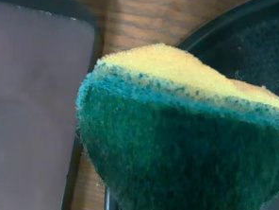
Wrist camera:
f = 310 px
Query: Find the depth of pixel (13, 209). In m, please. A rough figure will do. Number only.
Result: 0.28
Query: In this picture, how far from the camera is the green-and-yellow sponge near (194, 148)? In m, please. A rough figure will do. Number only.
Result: 0.06
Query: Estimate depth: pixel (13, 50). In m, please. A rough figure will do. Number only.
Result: 0.28
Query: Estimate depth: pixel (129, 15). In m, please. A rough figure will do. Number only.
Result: 0.27
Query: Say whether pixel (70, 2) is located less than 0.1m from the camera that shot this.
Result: No.
